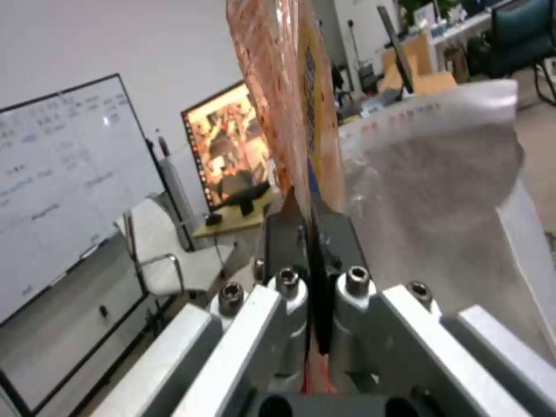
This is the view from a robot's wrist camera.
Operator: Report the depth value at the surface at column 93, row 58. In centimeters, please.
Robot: around 258.3 cm
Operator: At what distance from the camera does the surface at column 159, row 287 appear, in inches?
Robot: around 77.2 in
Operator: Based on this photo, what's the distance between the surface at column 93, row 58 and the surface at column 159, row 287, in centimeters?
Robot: around 182.3 cm
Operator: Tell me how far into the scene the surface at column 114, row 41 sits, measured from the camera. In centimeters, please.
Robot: around 276.7 cm
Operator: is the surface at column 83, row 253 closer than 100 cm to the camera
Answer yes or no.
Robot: no
